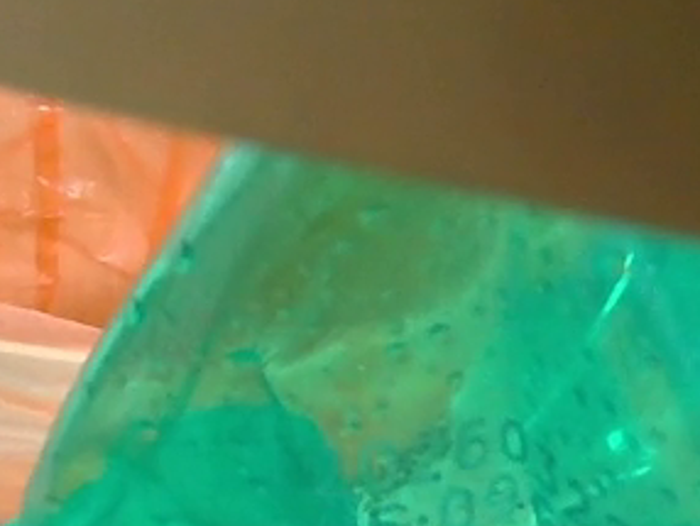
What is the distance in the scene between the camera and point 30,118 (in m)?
0.43

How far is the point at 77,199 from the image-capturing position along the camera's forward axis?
463mm

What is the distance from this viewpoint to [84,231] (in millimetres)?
473

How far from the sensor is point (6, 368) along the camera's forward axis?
7.65 inches

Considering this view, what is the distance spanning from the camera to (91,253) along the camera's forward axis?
0.48 meters

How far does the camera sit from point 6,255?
46.4 centimetres
